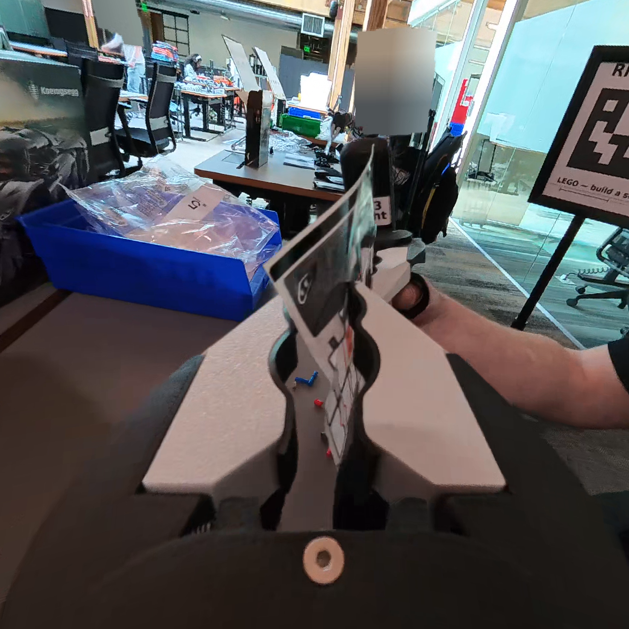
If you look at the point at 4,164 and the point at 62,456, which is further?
the point at 4,164

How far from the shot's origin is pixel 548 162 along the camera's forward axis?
80.2 cm

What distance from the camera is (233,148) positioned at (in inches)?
81.34

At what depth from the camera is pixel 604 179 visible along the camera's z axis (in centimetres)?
73.4

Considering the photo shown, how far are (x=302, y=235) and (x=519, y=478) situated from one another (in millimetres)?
80

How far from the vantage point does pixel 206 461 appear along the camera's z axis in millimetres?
67

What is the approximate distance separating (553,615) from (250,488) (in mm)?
50

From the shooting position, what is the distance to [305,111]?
3.48 m

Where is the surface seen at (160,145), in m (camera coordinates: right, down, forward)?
(-1.302, -1.440, 3.000)

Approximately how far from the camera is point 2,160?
41.0cm

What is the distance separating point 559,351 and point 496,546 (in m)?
0.43

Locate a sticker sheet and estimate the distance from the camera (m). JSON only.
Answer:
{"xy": [329, 258], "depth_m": 0.116}

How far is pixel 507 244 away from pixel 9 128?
4.05 m

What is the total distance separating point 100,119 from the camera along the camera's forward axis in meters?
2.07

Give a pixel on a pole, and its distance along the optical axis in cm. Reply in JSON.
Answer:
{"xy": [551, 271], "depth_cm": 87.5}

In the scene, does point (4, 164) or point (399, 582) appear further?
point (4, 164)

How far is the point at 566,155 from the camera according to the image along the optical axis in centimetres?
77.2

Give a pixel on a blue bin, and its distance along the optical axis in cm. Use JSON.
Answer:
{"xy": [147, 267], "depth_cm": 45.0}

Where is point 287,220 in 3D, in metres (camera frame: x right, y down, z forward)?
(-0.194, -0.707, 2.593)
